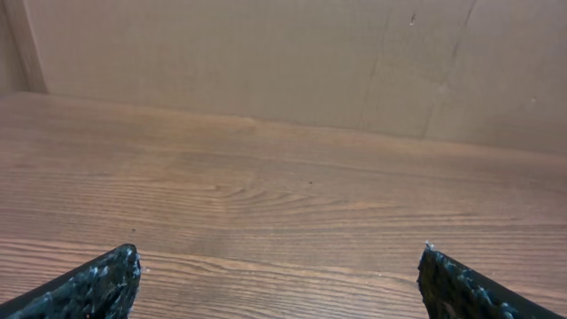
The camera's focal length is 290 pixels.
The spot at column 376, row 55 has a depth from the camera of 55.8 centimeters.
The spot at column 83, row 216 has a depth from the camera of 32.4 centimeters.
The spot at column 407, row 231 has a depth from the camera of 36.5 centimeters.
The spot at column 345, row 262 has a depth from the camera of 31.0 centimeters.
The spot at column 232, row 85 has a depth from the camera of 59.3 centimeters.
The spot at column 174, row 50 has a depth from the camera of 56.2 centimeters.
